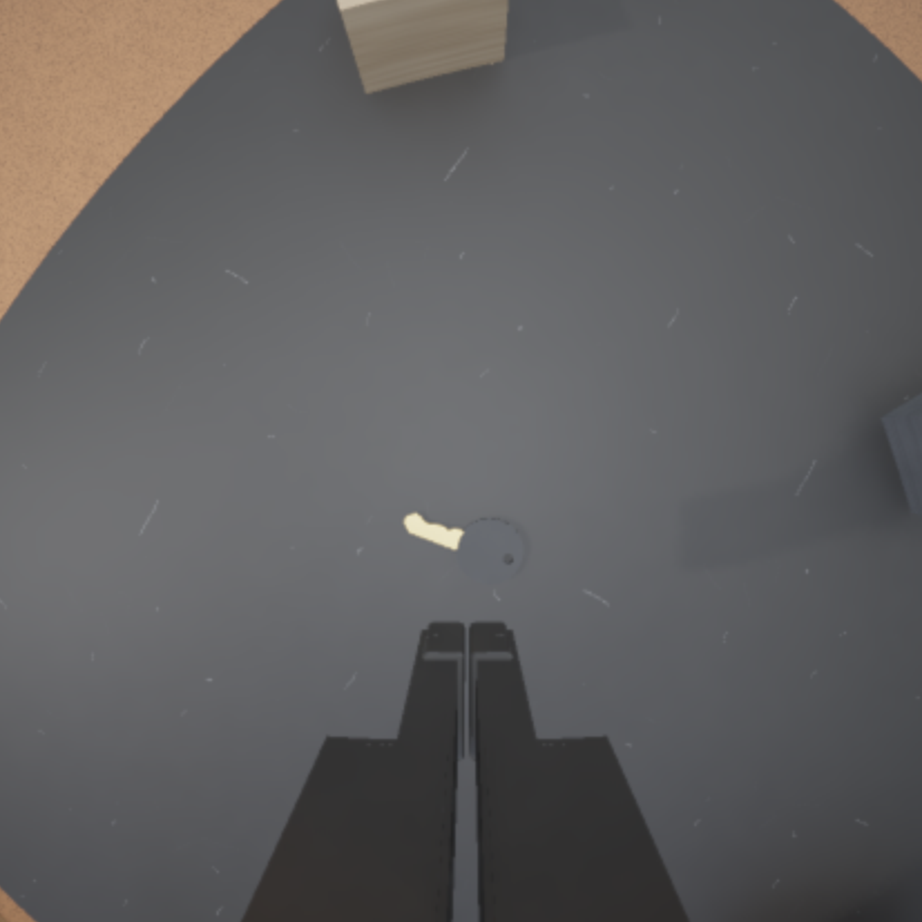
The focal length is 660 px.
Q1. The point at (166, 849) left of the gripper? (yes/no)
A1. Yes

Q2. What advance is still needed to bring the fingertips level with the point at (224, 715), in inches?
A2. The point at (224, 715) lies ahead of the gripper tips, along the gripper axis, by 3.7 in.

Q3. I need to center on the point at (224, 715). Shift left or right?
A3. With the gripper as reference, the point at (224, 715) sits to the left.

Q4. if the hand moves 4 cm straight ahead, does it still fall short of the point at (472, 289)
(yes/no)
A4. Yes

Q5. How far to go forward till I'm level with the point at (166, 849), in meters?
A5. Measured along the approach axis, the fingertips are short of the point at (166, 849) by 0.093 m.

